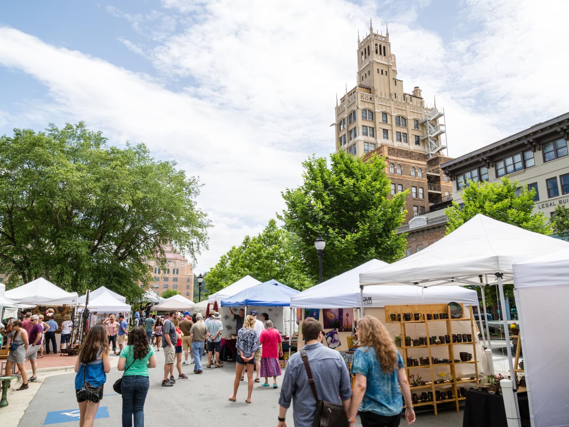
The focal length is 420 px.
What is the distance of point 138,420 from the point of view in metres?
5.90

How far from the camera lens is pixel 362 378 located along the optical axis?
4.33 meters

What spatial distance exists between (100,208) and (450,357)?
91.7 ft

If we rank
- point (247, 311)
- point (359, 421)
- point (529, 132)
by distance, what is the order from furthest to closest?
point (529, 132) → point (247, 311) → point (359, 421)

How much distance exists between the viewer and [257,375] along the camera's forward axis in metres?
12.2

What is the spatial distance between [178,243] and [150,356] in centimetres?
2852

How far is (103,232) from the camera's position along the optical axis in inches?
1281

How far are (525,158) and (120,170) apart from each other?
111 ft

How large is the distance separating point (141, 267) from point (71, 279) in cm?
672

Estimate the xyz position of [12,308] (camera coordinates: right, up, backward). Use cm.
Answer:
(-1008, -352, -1591)

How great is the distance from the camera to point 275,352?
35.7 feet

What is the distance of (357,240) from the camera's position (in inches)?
892

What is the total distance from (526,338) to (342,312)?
26.8ft

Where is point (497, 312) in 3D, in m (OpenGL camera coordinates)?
(18.98, -8.78, -37.37)

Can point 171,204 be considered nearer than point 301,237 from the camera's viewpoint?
No

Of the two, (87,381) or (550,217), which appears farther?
(550,217)

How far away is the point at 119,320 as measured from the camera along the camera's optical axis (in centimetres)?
2073

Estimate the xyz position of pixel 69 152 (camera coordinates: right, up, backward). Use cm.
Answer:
(-1614, 453, -3206)

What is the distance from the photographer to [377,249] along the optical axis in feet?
75.8

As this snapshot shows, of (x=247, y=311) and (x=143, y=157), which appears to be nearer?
(x=247, y=311)

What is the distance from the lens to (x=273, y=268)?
151 feet

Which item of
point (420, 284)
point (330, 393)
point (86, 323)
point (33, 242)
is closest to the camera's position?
point (330, 393)

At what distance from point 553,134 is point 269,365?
3442 cm
